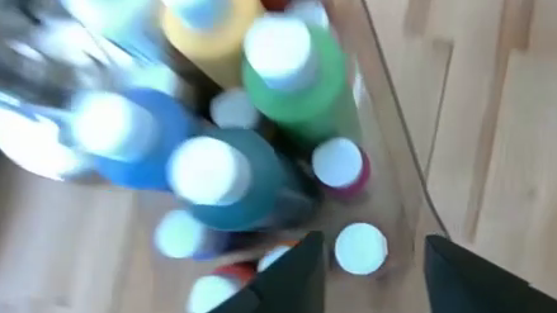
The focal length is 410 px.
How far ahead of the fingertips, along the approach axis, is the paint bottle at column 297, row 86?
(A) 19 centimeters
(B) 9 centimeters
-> (B)
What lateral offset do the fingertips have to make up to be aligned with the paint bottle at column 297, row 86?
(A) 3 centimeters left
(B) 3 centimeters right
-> (A)
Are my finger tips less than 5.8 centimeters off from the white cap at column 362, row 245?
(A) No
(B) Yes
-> (A)
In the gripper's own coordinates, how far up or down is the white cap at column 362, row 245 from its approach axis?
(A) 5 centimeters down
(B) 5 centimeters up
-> (A)
